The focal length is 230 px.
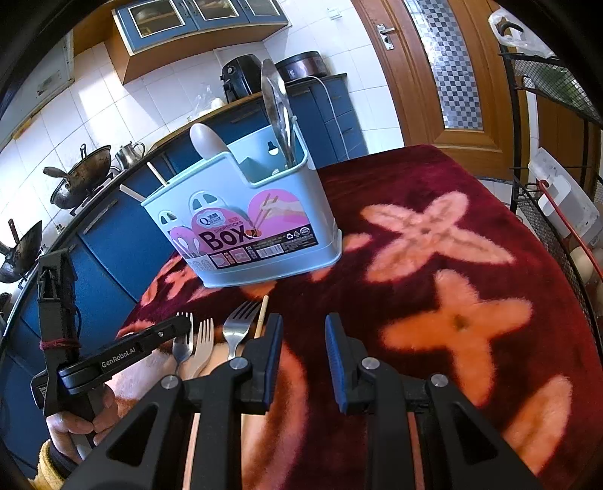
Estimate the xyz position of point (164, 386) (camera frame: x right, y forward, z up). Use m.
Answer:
(-0.047, 0.061, -0.043)

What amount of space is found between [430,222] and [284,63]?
4.653 ft

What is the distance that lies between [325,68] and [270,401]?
1.61 meters

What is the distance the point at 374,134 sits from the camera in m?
1.36

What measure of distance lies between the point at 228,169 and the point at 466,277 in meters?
0.21

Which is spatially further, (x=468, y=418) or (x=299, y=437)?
(x=299, y=437)

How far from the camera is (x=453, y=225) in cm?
19.9

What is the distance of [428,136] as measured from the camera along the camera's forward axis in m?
1.11

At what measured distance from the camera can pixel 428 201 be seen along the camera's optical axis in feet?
0.80

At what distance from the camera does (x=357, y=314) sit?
168mm

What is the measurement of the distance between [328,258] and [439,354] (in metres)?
0.14

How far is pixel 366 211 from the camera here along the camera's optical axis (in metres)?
0.27

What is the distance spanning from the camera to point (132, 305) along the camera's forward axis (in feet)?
2.00

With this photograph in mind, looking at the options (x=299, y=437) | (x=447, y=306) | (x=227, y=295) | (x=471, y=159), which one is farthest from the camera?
(x=471, y=159)

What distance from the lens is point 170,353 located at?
20.6cm

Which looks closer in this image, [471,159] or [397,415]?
[397,415]

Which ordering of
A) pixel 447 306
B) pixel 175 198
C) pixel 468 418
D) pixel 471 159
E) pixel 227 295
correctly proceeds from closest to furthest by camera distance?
pixel 468 418 → pixel 447 306 → pixel 175 198 → pixel 227 295 → pixel 471 159

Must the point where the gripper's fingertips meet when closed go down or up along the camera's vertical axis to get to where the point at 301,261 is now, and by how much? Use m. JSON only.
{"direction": "up", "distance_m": 0.037}

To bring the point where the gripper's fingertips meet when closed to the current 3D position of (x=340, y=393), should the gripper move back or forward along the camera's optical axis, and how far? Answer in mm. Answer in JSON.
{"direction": "back", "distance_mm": 55}

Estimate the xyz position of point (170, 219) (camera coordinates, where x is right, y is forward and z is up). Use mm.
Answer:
(-141, 217, 46)

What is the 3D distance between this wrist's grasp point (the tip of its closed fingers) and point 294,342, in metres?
0.05

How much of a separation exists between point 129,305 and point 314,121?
3.865 ft

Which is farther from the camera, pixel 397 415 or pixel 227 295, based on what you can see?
pixel 227 295

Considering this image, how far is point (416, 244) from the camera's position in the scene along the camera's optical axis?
20.3 centimetres

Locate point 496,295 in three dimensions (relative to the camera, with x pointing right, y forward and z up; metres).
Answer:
(0.139, 0.121, -0.024)

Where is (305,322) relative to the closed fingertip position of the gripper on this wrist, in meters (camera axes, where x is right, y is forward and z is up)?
(0.001, 0.053, -0.012)

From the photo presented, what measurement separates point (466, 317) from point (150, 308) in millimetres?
389
